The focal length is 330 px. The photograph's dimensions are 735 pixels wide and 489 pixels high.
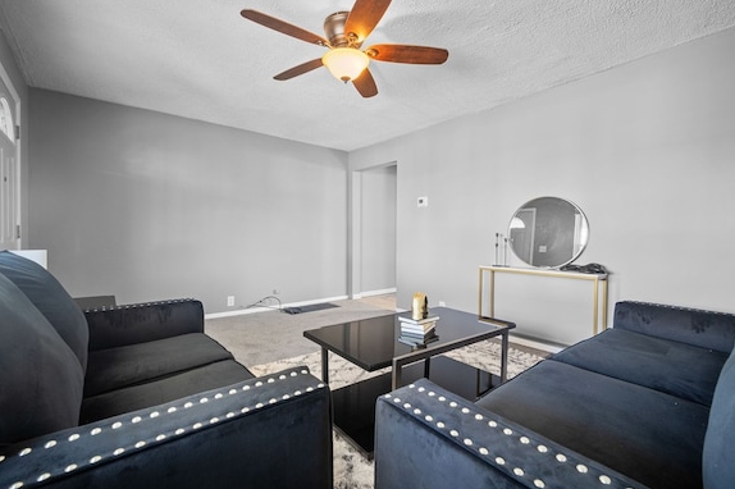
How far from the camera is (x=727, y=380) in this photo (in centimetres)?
71

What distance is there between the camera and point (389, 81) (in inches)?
115

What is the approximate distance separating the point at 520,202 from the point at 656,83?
1311 mm

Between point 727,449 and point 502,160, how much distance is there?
321 cm

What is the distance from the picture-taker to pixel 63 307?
124 cm

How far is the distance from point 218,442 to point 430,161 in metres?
3.87

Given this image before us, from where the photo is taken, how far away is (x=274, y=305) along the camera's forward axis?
4.56m

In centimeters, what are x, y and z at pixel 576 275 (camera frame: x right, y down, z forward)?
(170, 25, 271)

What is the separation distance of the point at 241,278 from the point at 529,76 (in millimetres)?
3860

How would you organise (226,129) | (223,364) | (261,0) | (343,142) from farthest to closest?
(343,142)
(226,129)
(261,0)
(223,364)

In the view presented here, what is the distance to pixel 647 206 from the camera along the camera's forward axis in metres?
2.58

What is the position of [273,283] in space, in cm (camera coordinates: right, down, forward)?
(-131, 54, 455)

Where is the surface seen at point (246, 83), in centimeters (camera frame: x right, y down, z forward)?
(-109, -145, 291)

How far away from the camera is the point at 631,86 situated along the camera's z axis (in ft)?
8.56

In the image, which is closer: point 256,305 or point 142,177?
point 142,177

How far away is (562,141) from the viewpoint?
118 inches

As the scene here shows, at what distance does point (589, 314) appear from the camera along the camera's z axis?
9.42 ft

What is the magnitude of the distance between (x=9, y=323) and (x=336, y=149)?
476 centimetres

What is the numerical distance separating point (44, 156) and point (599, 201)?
5.06 meters

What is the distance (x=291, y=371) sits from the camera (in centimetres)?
95

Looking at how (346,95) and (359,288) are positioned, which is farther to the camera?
(359,288)

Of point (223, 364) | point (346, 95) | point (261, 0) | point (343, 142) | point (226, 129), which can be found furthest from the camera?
point (343, 142)

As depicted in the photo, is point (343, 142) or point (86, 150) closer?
point (86, 150)
